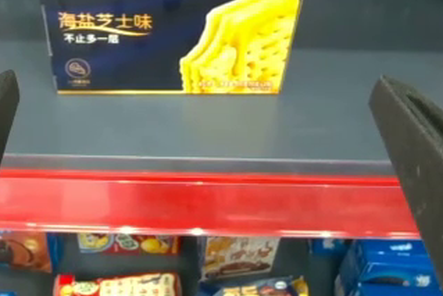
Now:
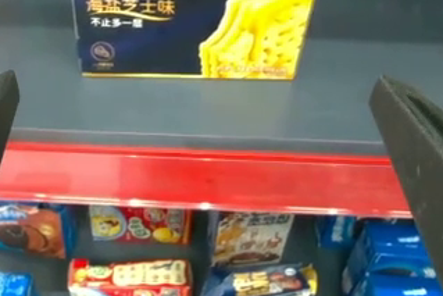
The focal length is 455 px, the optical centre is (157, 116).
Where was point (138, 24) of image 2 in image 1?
[114, 39]
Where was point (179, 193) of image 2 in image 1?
[166, 219]
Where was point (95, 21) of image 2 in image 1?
[68, 37]
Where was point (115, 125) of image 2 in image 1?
[92, 148]
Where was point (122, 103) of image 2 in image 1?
[99, 124]
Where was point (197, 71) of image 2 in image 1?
[178, 87]
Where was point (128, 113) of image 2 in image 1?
[105, 134]
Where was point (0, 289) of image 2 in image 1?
out of view
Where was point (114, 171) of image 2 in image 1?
[91, 197]
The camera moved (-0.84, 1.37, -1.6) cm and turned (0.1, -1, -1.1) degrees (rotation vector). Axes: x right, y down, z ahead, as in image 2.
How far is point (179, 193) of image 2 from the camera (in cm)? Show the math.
Same point in image 1: (166, 219)
Lens distortion: small
With the camera's turn undone = (166, 219) rotated by (-0.1, 1, 1.1) degrees = (172, 220)
Parallax in y = 220 − 193 = 27 px
Pixels from centre = 220 − 116 = 104 px
Depth = (focal length × move down − pixels from centre × move ahead) ÷ parallax = (455 × 1.37 − 104 × (-1.6)) ÷ 27 = (623.35 − (-166.4)) ÷ 27 = 789.75 ÷ 27 = 29.2 cm
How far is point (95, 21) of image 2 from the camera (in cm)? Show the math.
Same point in image 1: (68, 37)
Lens distortion: small
With the camera's turn undone = (68, 37) rotated by (-0.1, 1, 1.1) degrees = (78, 36)
Parallax in x = 78 − 95 = -17 px
Pixels from centre = 78 − 157 = -79 px
Depth = (focal length × move right − pixels from centre × move ahead) ÷ parallax = (455 × (-0.84) − (-79) × (-1.6)) ÷ (-17) = (-382.2 − 126.4) ÷ (-17) = -508.6 ÷ (-17) = 29.9 cm
